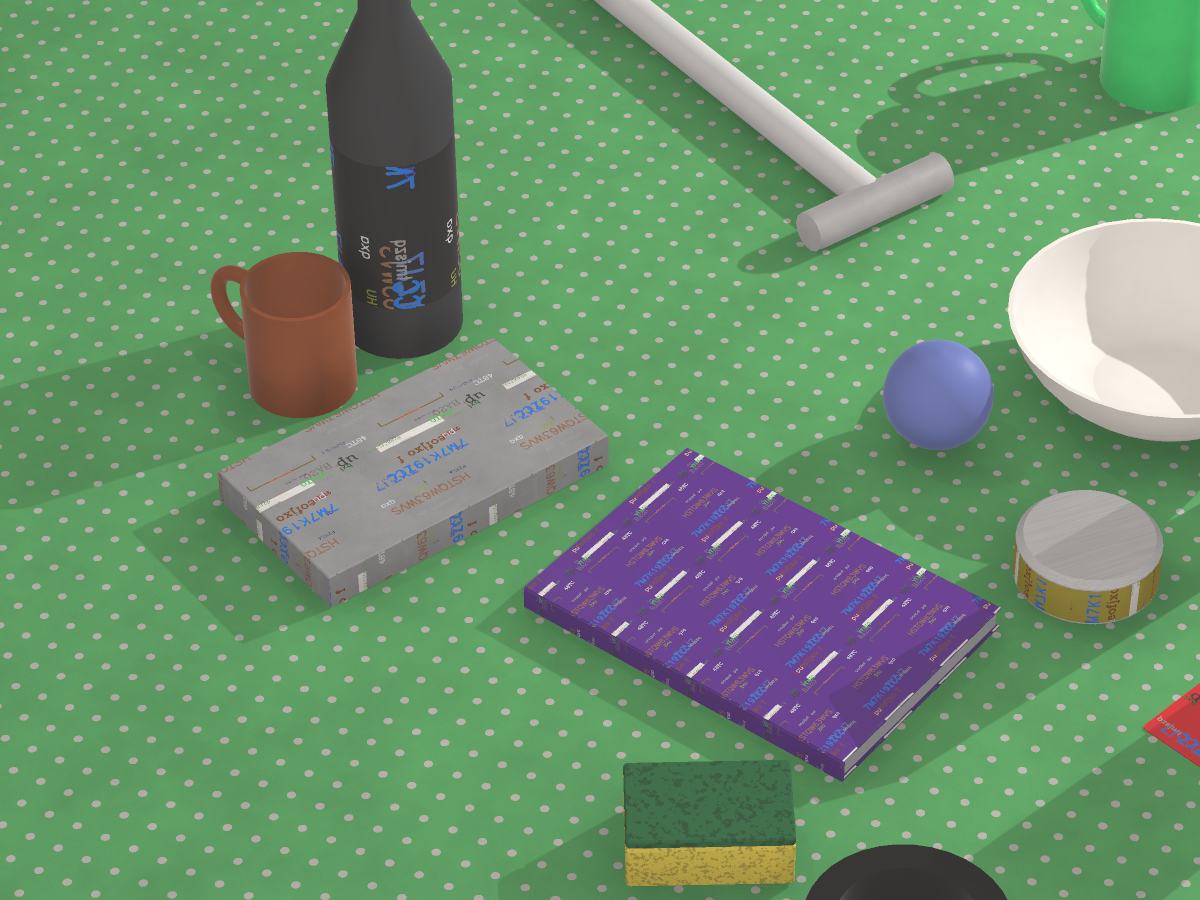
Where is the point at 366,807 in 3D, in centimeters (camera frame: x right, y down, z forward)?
(-12.8, 19.6, 200.3)

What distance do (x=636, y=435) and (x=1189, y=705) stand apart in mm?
389

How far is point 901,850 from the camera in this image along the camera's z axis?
191.0 centimetres

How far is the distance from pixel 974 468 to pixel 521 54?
0.52 m

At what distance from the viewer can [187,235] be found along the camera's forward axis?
238.7cm

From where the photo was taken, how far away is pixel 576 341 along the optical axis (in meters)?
2.30

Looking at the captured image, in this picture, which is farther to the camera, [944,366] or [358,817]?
[944,366]

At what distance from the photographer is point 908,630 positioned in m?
2.08

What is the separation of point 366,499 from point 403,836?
249mm

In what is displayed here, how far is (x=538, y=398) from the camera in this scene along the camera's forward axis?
2.22m

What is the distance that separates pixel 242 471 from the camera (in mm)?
2175

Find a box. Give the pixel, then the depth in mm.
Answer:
(412, 470), 2174 mm

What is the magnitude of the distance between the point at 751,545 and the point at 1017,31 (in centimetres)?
57.8

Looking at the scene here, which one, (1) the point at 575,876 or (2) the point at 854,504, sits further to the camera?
(2) the point at 854,504

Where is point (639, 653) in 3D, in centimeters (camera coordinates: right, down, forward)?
(2.2, 11.5, 207.1)

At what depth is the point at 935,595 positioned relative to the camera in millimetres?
2102

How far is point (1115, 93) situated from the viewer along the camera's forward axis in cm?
248.5

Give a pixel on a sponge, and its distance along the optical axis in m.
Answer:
[709,823], 1.941 m

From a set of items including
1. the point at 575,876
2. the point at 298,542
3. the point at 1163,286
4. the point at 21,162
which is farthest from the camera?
the point at 21,162
